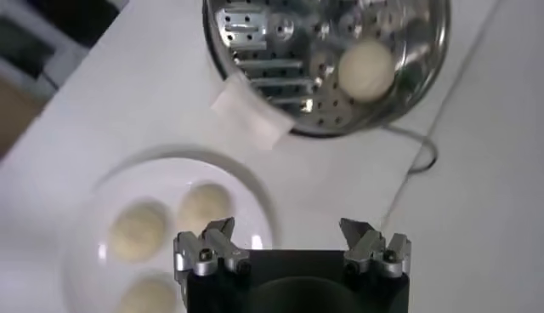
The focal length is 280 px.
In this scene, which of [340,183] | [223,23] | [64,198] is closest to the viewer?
[223,23]

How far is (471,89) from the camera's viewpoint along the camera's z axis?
0.581 metres

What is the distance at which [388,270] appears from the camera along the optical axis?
0.144m

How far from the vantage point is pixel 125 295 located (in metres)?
0.420

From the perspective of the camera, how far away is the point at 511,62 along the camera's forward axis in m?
0.610

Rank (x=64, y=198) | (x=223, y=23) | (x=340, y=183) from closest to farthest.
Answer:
(x=223, y=23), (x=64, y=198), (x=340, y=183)

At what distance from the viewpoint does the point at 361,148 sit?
52.1cm

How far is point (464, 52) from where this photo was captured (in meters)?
0.593

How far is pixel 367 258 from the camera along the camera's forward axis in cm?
14.9

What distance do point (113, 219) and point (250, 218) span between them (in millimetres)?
207

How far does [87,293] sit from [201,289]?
1.291 feet

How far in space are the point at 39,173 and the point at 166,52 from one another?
0.859ft

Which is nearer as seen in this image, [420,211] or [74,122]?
[74,122]

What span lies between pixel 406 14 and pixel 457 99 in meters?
0.290

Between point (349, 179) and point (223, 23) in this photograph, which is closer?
point (223, 23)

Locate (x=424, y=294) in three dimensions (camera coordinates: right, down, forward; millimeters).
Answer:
(290, 266, 536)

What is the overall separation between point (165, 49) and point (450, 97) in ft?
1.834

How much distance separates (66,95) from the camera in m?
0.417

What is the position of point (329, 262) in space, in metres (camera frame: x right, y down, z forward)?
(0.030, 0.058, 0.154)

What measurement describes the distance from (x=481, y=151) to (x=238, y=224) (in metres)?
0.527

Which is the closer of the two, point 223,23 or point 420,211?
point 223,23

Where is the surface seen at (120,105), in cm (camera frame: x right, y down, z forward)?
(-24.2, -8.1, 43.3)

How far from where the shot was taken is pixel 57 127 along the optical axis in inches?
16.22
